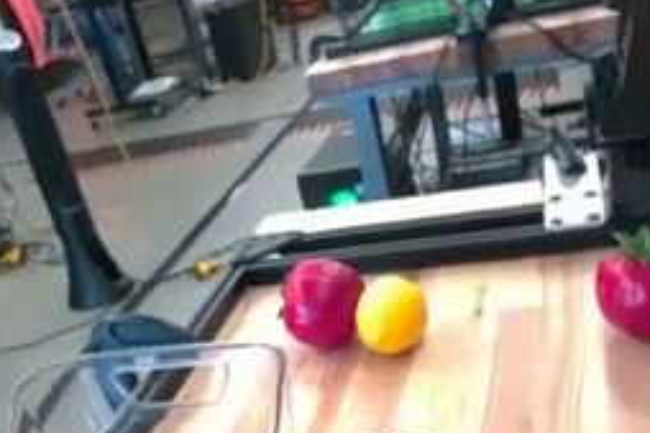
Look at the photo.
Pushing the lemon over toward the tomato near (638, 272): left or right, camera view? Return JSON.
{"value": "right"}
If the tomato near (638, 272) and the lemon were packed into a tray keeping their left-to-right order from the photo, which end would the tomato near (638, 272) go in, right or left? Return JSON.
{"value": "right"}
